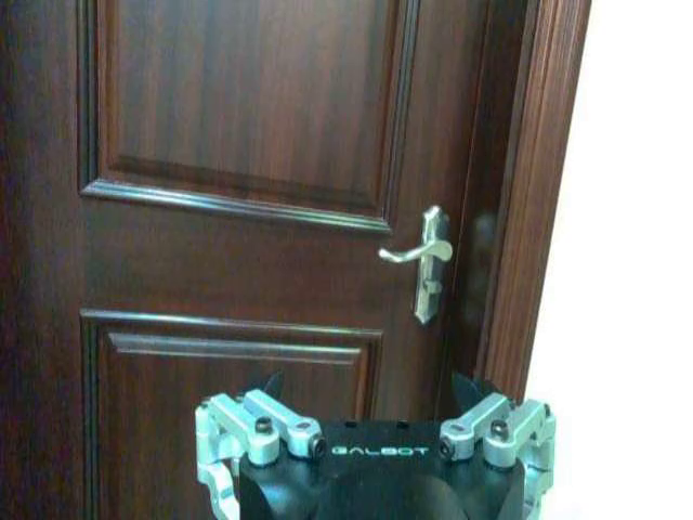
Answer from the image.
**Camera-to-door seen at (x=249, y=161) range?
A: 38.2cm
B: 26.9cm
C: 19.0cm
D: 54.0cm**
D

**How far away does the spot at (x=412, y=353) sit from the point where this was shot?
A: 103.1cm
B: 64.3cm**
B

**Between the spot at (x=21, y=447) and the door seen at (x=249, y=161), what's the distance?
A: 47.9cm
B: 32.5cm**
A

